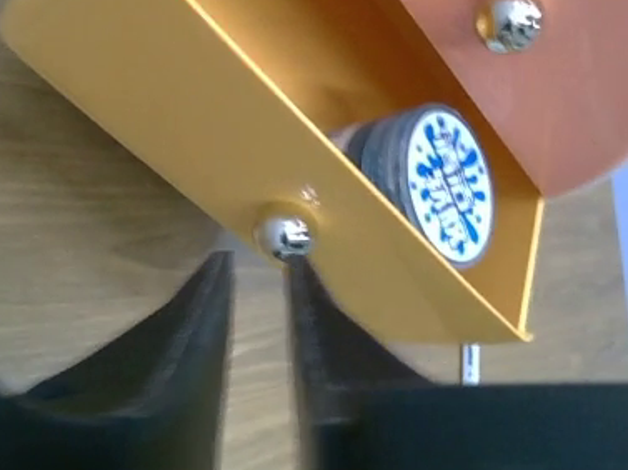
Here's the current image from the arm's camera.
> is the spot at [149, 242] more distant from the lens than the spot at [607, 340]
no
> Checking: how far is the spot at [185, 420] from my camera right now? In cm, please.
about 8.0 cm
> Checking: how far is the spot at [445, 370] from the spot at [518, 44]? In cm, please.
about 37.8 cm
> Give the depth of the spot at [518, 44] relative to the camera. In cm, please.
about 21.1 cm
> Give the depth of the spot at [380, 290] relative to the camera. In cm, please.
about 26.0 cm
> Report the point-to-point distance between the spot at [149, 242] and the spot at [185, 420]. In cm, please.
about 27.8 cm
